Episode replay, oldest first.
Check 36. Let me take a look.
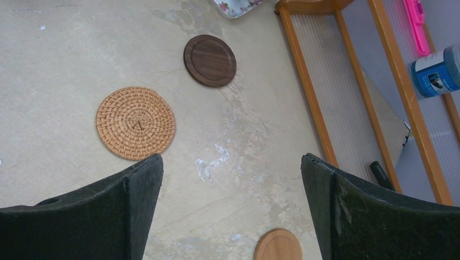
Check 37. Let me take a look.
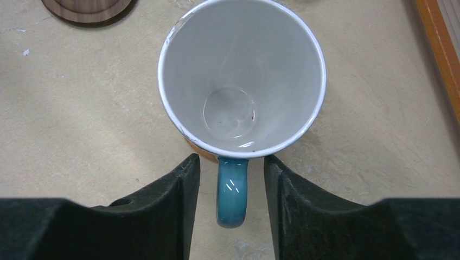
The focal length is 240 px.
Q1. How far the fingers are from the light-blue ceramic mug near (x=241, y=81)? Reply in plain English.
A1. Distance from the fingertips to the light-blue ceramic mug near (x=241, y=81): 2.7 in.

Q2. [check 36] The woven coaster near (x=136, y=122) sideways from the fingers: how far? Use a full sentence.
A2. Laterally, the woven coaster near (x=136, y=122) lies away from the gripper tips by 5.0 in to the left.

